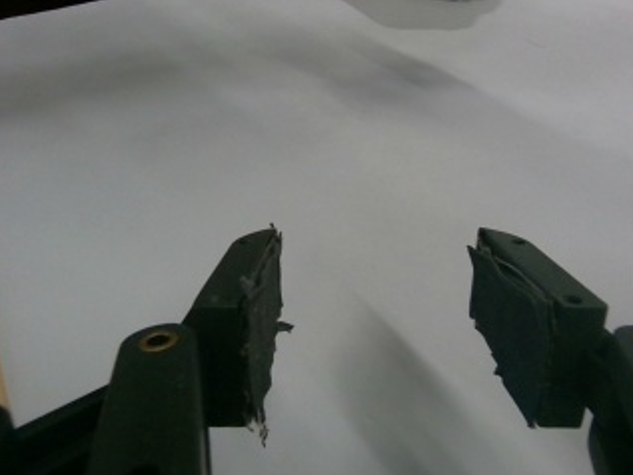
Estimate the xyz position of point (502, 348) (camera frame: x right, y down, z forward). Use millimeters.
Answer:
(36, 21, 82)

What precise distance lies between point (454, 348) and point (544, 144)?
121 mm

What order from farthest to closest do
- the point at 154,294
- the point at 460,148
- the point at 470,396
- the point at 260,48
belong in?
1. the point at 260,48
2. the point at 460,148
3. the point at 154,294
4. the point at 470,396

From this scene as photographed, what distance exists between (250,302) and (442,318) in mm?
85

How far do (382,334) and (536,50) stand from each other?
0.732ft

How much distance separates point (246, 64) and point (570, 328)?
0.783 feet

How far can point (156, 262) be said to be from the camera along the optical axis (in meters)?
0.161

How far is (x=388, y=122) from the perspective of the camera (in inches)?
8.43

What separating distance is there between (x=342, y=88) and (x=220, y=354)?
0.640ft

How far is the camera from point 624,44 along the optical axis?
0.858 ft

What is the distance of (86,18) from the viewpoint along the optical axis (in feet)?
1.014

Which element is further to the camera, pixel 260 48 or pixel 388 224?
pixel 260 48

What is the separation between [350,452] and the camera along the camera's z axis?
114mm

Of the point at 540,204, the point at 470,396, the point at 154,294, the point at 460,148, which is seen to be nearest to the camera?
the point at 470,396

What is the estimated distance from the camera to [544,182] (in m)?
0.180

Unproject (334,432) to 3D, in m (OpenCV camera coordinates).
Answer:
(0.005, 0.053, 0.118)

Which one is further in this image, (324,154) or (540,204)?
(324,154)

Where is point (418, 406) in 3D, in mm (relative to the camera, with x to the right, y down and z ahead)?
(29, 48, 121)

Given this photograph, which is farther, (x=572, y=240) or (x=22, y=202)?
(x=22, y=202)

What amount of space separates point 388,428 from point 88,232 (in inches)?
5.18

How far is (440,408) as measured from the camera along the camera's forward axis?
0.395ft

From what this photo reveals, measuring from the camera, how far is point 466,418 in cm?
11.8

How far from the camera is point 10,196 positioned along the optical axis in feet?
0.613
